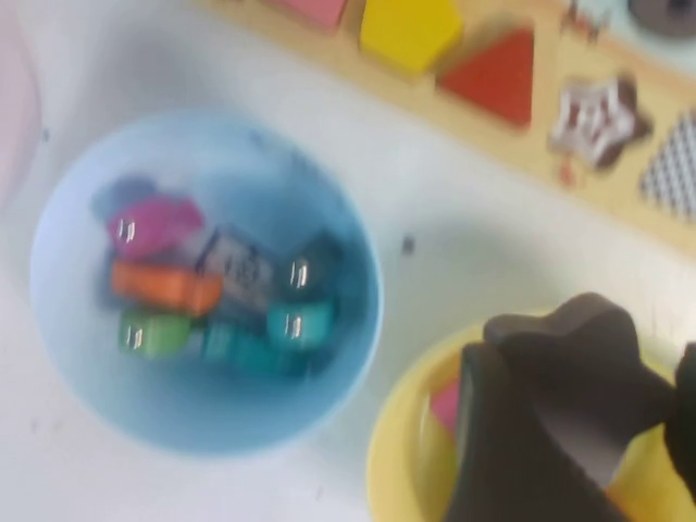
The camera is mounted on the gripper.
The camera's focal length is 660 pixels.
Operator: What's the camera depth reading for the blue bowl near 77,359?
Robot: 23.2 centimeters
Operator: Give me the depth of the yellow bowl near 396,456.
Robot: 24.1 centimeters
Operator: What's the straight distance from the blue bowl near 77,359 over to the yellow bowl near 396,456?
Robot: 11.9 centimeters
Operator: What's the z-distance of the surface at 508,200 from the camera?
Robot: 24.1 centimeters
Operator: What distance is the surface at 81,388 from the camera at?
Robot: 22.7 centimeters
Operator: How far is the surface at 508,200 to the surface at 585,36?
Robot: 6.0 centimeters
